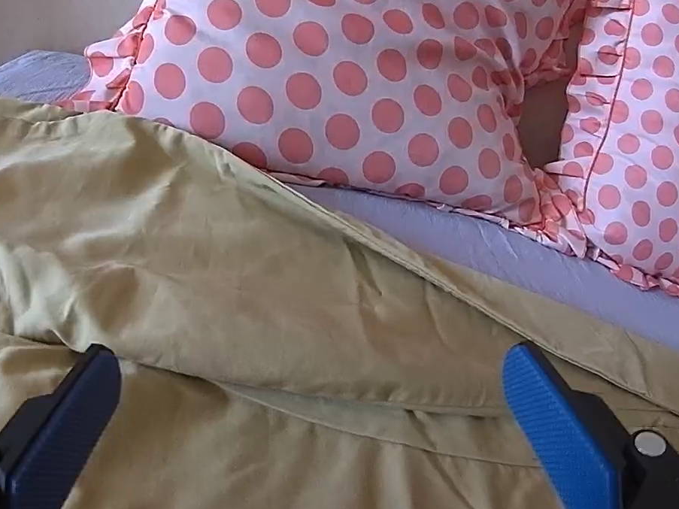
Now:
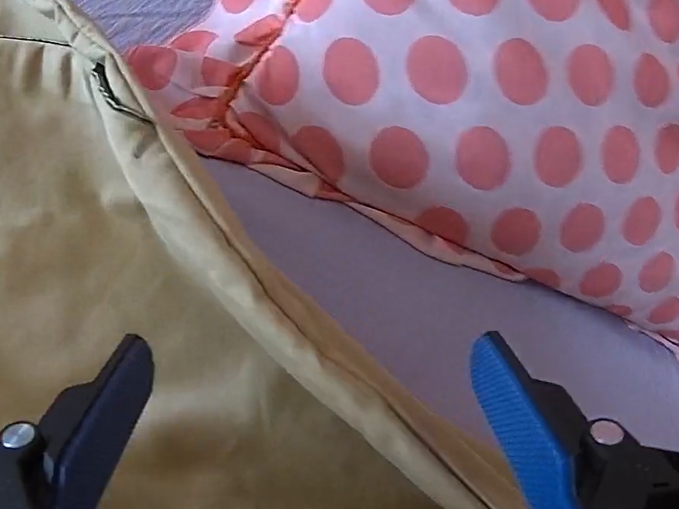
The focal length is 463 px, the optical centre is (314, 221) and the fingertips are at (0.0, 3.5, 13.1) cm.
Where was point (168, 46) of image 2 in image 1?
[70, 100]
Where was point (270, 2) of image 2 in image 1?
[122, 62]
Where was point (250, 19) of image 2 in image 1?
[113, 76]
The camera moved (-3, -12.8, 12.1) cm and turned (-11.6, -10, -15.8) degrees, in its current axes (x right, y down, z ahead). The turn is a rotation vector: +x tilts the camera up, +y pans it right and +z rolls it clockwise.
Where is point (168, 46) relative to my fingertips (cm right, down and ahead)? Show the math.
Same point in image 1: (70, 100)
Lens distortion: too large to triangulate
Depth by eye ~ 22.3 cm
Right of the camera ~ -7.7 cm
Down from the camera ~ -9.2 cm
Offset = (right, down, depth) - fingertips = (-7.7, -9.2, 22.3) - (0.0, 3.5, 13.1) = (-7.7, -12.7, 9.2) cm
Between the fingers? no
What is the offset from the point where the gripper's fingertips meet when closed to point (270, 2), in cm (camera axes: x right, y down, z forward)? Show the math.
Same point in image 1: (122, 62)
Lens distortion: too large to triangulate
Depth by eye ~ 22.4 cm
Right of the camera ~ -2.4 cm
Down from the camera ~ -11.5 cm
Offset = (right, down, depth) - fingertips = (-2.4, -11.5, 22.4) - (0.0, 3.5, 13.1) = (-2.4, -15.0, 9.3) cm
Between the fingers? no
